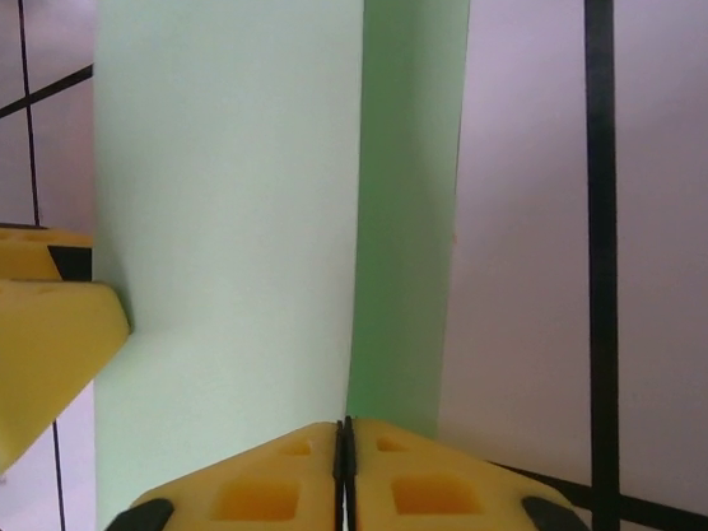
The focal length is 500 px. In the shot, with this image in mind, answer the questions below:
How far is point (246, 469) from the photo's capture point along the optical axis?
0.234ft

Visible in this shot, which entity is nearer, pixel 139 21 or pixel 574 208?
pixel 574 208

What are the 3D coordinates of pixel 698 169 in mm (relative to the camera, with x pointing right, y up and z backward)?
(47, 13, -70)

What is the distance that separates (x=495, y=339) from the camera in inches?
3.48

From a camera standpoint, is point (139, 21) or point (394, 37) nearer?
point (394, 37)

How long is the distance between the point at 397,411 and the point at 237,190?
0.057 meters

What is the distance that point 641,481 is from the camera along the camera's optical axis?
0.077m

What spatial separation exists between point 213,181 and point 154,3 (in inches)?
1.87

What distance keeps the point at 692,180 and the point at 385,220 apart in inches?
1.93

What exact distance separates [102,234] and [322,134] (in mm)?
70

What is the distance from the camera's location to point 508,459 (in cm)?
8.9

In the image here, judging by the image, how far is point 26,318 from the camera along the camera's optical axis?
99mm

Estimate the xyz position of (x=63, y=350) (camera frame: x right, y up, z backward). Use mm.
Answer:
(-63, -19, -106)

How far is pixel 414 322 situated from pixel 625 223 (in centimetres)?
4.0

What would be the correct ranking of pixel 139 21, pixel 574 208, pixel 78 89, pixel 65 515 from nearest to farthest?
pixel 574 208
pixel 139 21
pixel 78 89
pixel 65 515

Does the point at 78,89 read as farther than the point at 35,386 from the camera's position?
Yes

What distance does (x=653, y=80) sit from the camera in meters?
0.072

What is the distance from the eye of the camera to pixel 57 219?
0.182 metres

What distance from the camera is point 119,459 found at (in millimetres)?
141

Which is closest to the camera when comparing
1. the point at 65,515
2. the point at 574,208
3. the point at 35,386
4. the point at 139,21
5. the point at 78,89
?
the point at 574,208

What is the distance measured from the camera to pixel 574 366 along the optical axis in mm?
81

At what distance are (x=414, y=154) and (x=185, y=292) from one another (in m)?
0.063

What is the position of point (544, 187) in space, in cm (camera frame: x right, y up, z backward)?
(3.0, 1.2, -8.2)
